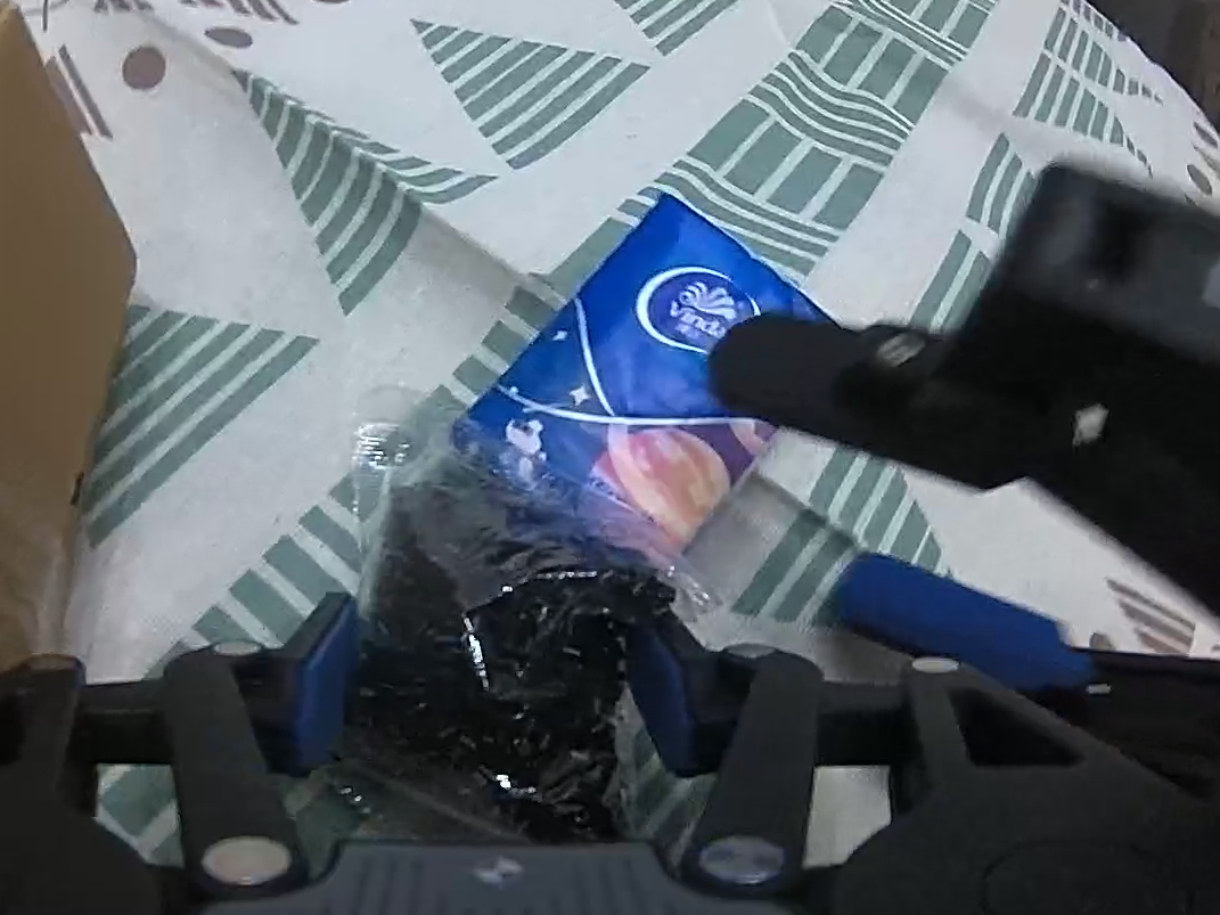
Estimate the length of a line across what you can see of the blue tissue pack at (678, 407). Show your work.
Real span ≈ 5.0 cm
Endpoints: (558, 311), (749, 464)
Apparent span = sqrt((749 - 558)^2 + (464 - 311)^2) = 245 px
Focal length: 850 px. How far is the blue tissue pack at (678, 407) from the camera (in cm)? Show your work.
Depth = focal length * real span / apparent span = 850 * 5.0 / 245 = 17.3 cm
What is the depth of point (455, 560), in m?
0.14
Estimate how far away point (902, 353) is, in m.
0.09
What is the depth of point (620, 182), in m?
0.23
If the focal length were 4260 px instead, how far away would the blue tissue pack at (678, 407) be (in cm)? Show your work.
Depth = focal length * real span / apparent span = 4260 * 5.0 / 245 = 86.9 cm
